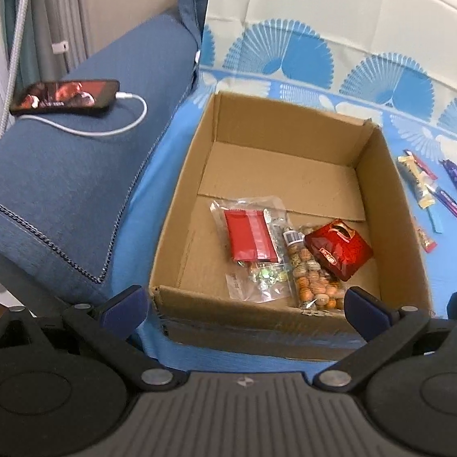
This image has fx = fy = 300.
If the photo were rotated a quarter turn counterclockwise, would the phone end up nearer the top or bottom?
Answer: bottom
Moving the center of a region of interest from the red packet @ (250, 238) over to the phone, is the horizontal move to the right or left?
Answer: left
